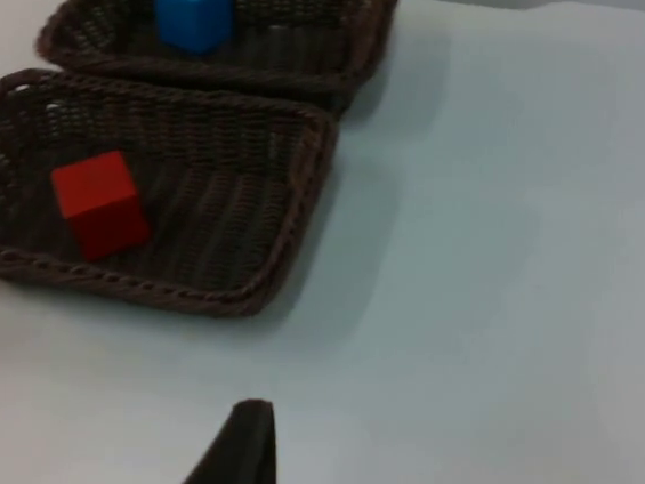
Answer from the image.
Q1. If I'm looking through this camera, how far away is the red cube? It may not be in the frame, in which case answer "missing".
A1. 0.468 m.

